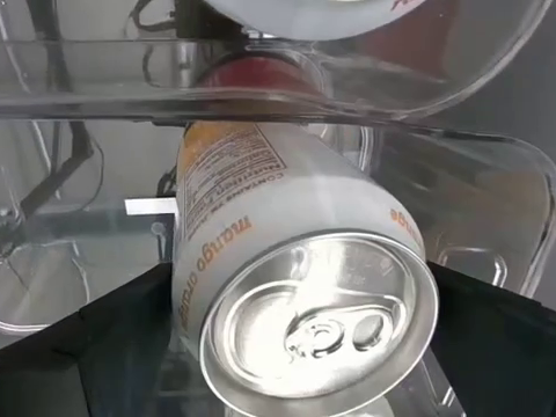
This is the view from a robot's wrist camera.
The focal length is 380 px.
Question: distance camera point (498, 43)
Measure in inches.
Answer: About 7.4 inches.

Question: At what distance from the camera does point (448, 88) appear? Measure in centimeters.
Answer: About 19.4 centimeters.

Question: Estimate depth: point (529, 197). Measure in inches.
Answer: About 9.2 inches.

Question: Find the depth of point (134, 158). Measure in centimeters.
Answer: About 18.2 centimeters.

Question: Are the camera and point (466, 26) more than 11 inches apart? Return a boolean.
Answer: False

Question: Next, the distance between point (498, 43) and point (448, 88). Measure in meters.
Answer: About 0.029 meters.

